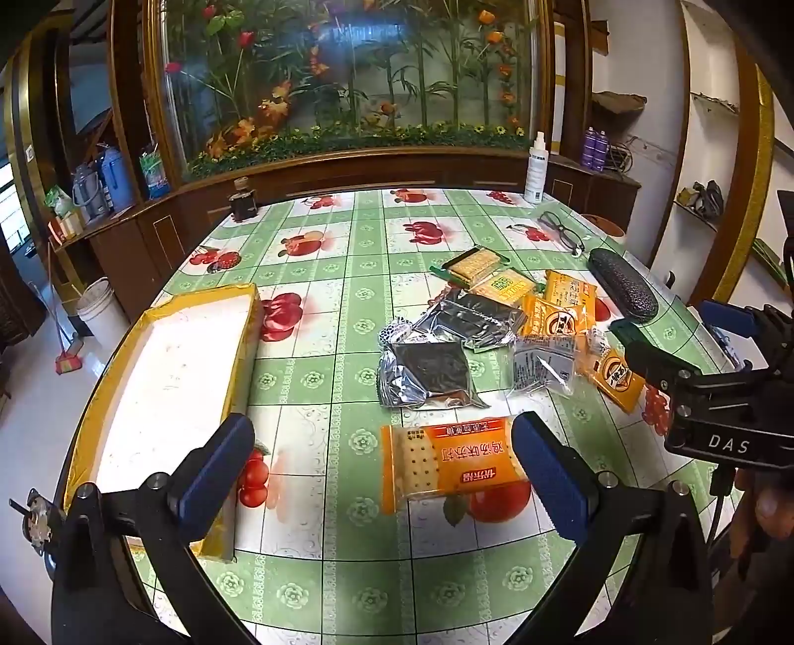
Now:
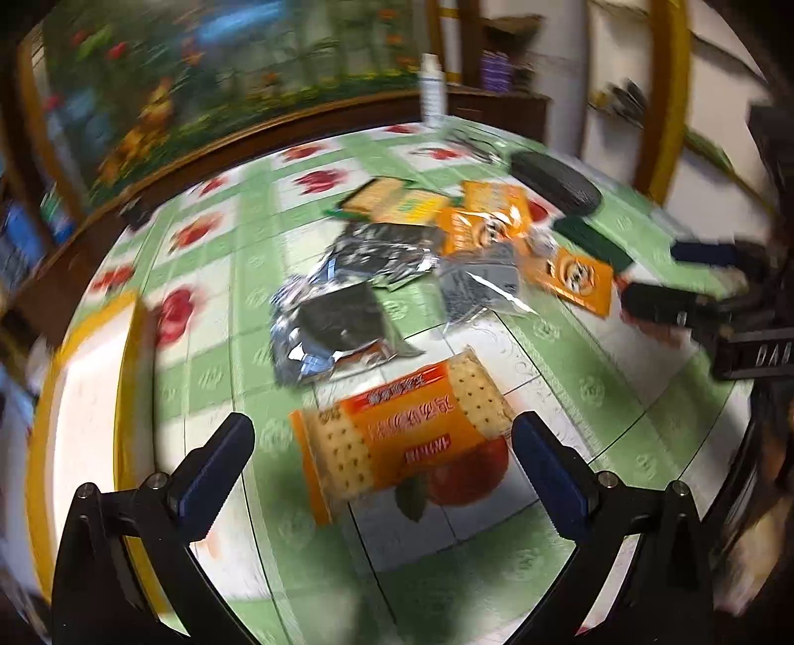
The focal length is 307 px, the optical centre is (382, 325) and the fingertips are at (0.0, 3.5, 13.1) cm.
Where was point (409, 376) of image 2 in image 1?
[477, 421]
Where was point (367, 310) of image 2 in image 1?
[458, 365]
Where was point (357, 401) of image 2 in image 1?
[436, 429]
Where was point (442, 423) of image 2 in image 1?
[493, 460]
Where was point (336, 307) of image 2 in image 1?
[434, 356]
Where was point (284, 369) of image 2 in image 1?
[384, 392]
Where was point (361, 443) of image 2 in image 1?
[433, 460]
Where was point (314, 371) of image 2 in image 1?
[411, 401]
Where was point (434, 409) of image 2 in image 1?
[490, 448]
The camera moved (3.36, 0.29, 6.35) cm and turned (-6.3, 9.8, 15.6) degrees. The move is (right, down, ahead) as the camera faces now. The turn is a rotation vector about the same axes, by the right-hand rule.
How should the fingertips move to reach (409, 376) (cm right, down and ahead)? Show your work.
Match in image 1: (477, 421)
Lens distortion: too large to triangulate
Depth by eye ≈ 17.2 cm
Right of the camera = (x - centre x) · depth / focal length = (409 - 382) · 17.2 / 307 = 1.5 cm
Down from the camera = (y - centre y) · depth / focal length = (376 - 325) · 17.2 / 307 = 2.9 cm
Offset = (right, down, depth) - fingertips = (1.5, 2.9, 17.2) - (0.0, 3.5, 13.1) = (1.5, -0.6, 4.1) cm
Would the fingertips close on that exact spot? no
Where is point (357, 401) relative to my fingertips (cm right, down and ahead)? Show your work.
Match in image 1: (436, 429)
Lens distortion: too large to triangulate
Depth by eye ≈ 16.5 cm
Right of the camera = (x - centre x) · depth / focal length = (357 - 382) · 16.5 / 307 = -1.3 cm
Down from the camera = (y - centre y) · depth / focal length = (401 - 325) · 16.5 / 307 = 4.1 cm
Offset = (right, down, depth) - fingertips = (-1.3, 4.1, 16.5) - (0.0, 3.5, 13.1) = (-1.3, 0.6, 3.4) cm
Would the fingertips close on that exact spot? no
